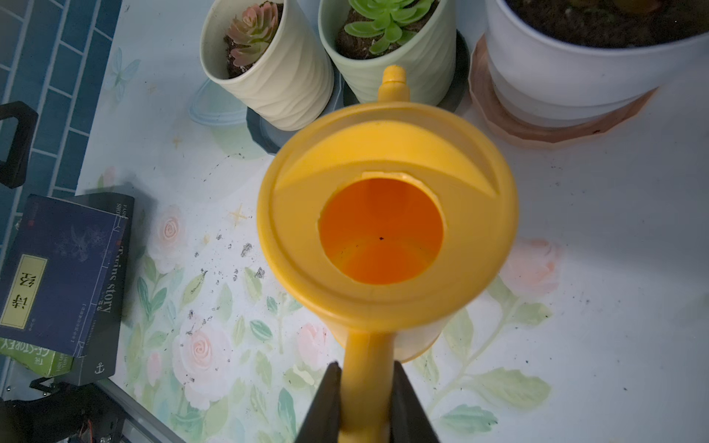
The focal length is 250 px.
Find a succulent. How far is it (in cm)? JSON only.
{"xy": [390, 16], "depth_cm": 19.0}
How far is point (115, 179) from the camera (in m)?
0.466
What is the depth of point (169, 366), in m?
0.355
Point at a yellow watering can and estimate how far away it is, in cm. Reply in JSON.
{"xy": [375, 177], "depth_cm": 9.5}
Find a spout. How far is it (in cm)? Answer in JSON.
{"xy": [395, 91], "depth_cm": 11.4}
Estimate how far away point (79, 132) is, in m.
0.558
